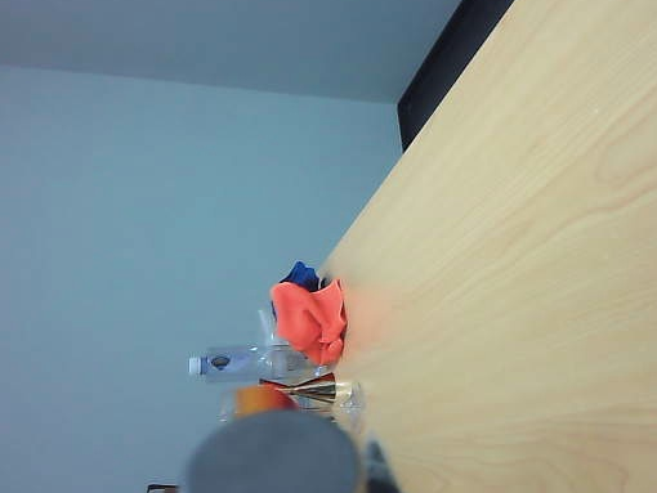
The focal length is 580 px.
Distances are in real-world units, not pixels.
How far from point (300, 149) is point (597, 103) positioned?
201.4 centimetres

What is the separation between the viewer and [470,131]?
1.857 feet

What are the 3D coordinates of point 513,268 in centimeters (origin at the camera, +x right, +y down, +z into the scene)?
(15.7, 1.9, 49.0)

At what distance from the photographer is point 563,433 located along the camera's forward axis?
1.394 ft

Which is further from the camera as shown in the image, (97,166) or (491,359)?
(97,166)

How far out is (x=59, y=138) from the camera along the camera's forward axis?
206.5 cm

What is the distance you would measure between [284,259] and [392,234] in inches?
56.04

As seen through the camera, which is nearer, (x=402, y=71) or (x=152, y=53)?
(x=152, y=53)

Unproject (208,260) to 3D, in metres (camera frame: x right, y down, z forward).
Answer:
(-0.418, 0.048, 2.077)

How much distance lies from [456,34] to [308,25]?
0.577 metres

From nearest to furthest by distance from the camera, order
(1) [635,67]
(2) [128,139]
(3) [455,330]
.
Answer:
1. (1) [635,67]
2. (3) [455,330]
3. (2) [128,139]

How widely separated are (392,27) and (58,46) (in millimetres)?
1154

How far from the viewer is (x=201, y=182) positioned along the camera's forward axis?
217.3 cm

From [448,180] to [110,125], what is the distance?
1.812 m

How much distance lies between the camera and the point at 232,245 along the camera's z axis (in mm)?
2128

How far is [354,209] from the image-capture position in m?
2.355

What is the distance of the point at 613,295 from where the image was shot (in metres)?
0.374

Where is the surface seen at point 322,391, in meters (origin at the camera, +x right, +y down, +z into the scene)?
(-0.009, 0.252, 1.027)

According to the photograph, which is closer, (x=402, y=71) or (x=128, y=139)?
(x=128, y=139)

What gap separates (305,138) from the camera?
94.01 inches

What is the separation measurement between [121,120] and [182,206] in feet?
1.274

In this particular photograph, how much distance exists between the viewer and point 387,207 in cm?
79.6

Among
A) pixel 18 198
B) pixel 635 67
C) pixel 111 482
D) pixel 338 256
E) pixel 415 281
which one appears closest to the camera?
pixel 635 67
